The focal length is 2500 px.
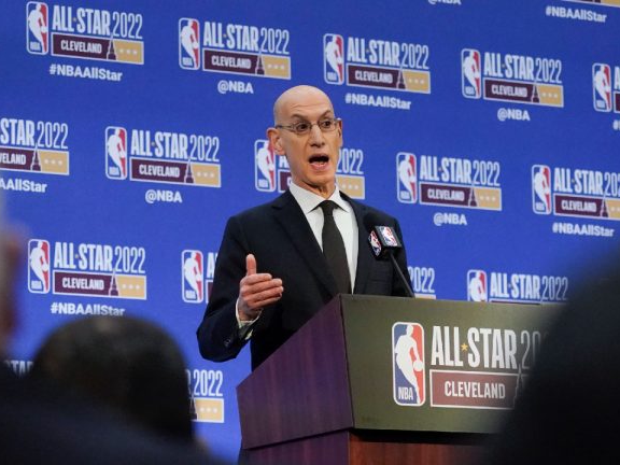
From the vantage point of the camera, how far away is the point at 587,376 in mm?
1026

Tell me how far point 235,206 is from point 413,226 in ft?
3.60

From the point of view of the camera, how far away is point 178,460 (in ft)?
3.85

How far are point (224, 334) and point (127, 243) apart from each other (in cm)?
533

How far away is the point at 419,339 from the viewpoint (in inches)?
187

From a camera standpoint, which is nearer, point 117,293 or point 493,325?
point 493,325

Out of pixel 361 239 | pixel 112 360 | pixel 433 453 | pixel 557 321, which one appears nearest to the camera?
pixel 557 321

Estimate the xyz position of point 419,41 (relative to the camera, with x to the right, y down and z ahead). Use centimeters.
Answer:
(57, -99, 1296)

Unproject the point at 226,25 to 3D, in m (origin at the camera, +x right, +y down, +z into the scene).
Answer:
(-0.41, -1.01, 12.18)

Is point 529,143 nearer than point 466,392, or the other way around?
point 466,392

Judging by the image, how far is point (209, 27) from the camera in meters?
12.1

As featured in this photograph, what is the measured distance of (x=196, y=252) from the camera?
38.5 ft

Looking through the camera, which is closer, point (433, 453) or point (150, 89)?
point (433, 453)

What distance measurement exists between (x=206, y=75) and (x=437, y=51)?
149cm

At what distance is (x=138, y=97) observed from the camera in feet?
38.7

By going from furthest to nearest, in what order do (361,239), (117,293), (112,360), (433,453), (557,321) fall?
(117,293) → (361,239) → (433,453) → (112,360) → (557,321)

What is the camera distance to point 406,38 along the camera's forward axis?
12.9 m

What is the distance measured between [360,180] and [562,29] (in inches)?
72.4

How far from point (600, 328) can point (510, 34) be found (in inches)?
489

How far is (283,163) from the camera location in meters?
12.2

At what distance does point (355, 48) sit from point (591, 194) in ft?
5.29

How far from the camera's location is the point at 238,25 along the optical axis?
1221cm

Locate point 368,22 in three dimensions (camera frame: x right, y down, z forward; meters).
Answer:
(0.30, -1.08, 12.78)
